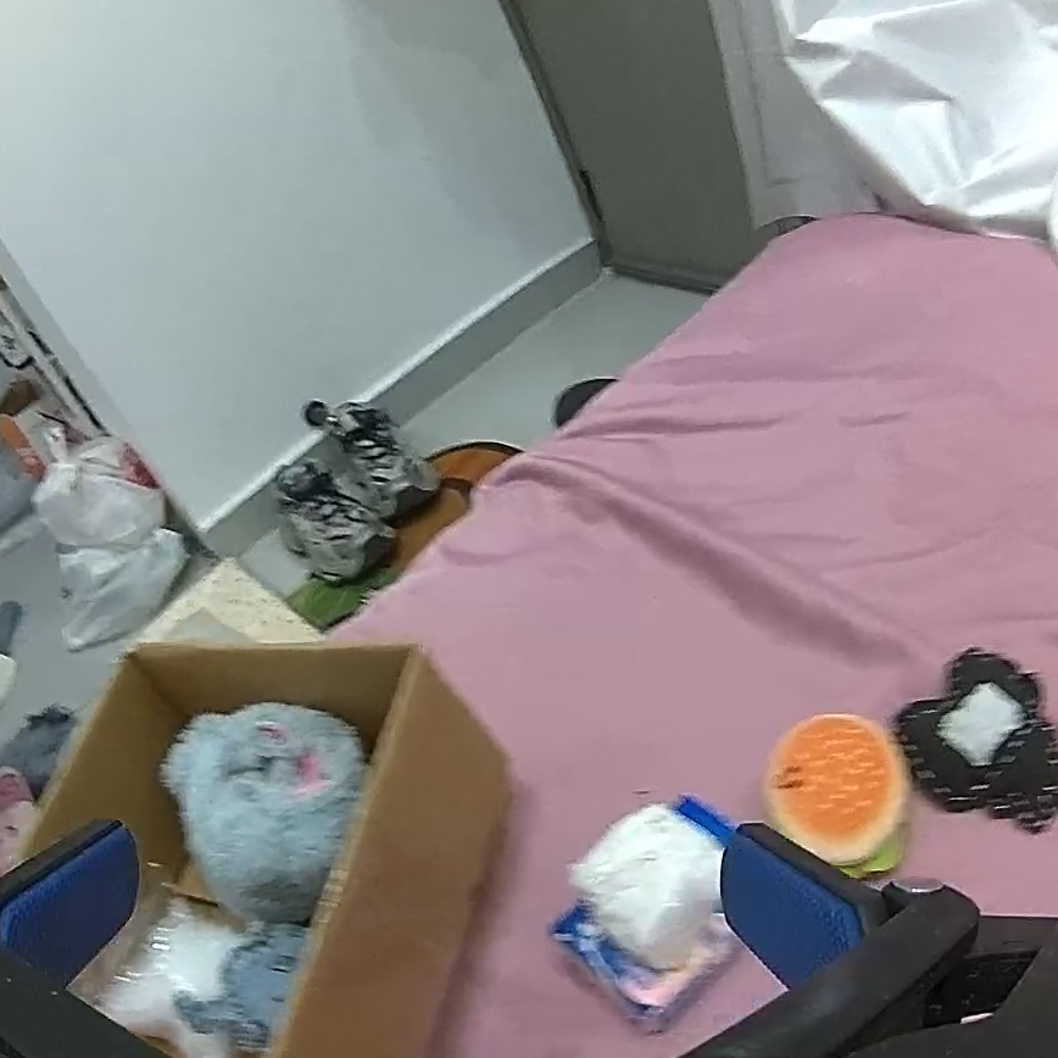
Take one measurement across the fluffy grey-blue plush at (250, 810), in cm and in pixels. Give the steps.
True span ≈ 7.9 cm
Edge pixels: (220, 903), (286, 704)
Span in the image = sqrt((286 - 220)^2 + (903 - 704)^2) = 210 px
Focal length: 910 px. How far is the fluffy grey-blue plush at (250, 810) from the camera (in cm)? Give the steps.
Depth = focal length * true span / span in the image = 910 * 7.9 / 210 = 34.2 cm
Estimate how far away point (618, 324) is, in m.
1.429
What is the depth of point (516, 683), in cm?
38.9
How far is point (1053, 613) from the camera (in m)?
0.286
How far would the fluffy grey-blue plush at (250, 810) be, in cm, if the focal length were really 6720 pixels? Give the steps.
Depth = focal length * true span / span in the image = 6720 * 7.9 / 210 = 252.8 cm
